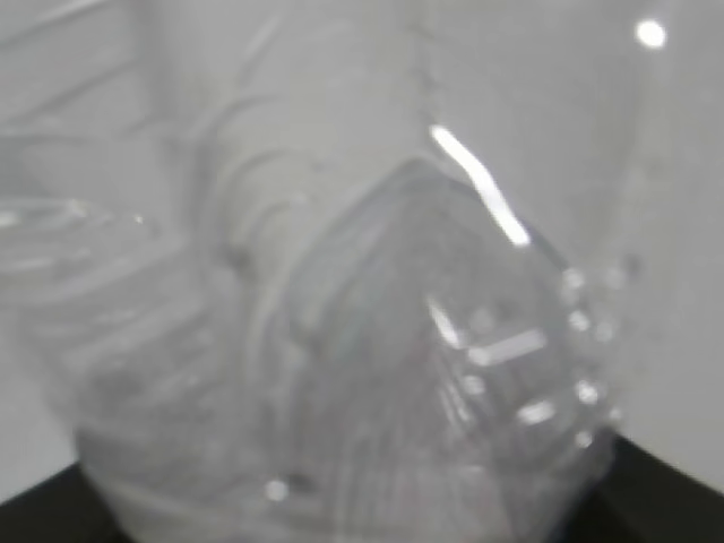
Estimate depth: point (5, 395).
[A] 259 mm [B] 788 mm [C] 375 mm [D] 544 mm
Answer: A
